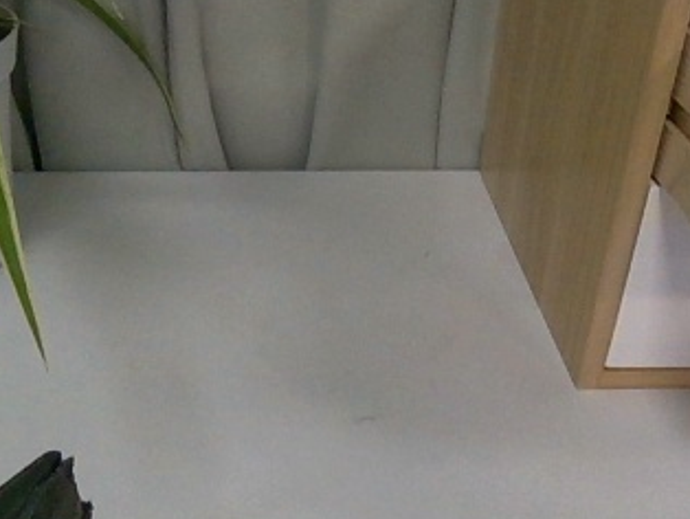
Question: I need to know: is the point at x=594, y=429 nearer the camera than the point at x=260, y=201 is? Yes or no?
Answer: Yes

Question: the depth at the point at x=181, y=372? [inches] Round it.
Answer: Approx. 17 in

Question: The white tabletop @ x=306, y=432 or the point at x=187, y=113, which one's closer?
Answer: The white tabletop @ x=306, y=432

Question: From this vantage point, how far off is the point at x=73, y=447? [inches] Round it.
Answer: Approx. 15 in

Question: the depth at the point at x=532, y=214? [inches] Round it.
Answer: Approx. 20 in

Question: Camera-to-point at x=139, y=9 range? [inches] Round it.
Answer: Approx. 23 in

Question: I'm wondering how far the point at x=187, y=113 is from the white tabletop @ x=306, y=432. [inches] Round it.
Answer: Approx. 12 in

